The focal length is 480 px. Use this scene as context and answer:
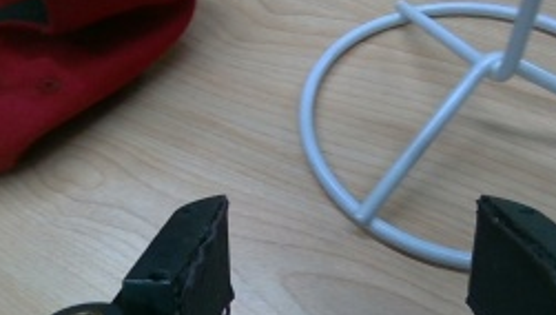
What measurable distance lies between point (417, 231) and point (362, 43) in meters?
0.10

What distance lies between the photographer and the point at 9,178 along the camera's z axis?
19.3 cm

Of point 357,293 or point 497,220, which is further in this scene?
point 357,293

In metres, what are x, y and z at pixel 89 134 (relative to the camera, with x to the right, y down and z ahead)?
(-0.076, -0.009, 0.203)

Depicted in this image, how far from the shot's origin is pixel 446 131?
0.18m

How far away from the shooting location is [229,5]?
9.82 inches

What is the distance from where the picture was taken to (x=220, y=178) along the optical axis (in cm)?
18.1

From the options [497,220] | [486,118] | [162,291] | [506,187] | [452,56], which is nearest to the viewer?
[162,291]

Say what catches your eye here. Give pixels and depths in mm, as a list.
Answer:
- cap (7,56): 195 mm

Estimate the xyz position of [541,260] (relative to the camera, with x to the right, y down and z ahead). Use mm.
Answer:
(42, 16, 72)

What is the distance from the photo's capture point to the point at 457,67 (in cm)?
20.3

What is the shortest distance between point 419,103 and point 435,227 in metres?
0.06

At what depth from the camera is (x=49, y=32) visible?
0.19 meters

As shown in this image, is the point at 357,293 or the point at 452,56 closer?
the point at 357,293

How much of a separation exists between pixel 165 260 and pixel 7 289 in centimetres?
11.7

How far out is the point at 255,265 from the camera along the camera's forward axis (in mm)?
156

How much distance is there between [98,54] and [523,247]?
0.17 m

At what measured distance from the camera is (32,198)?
185 millimetres
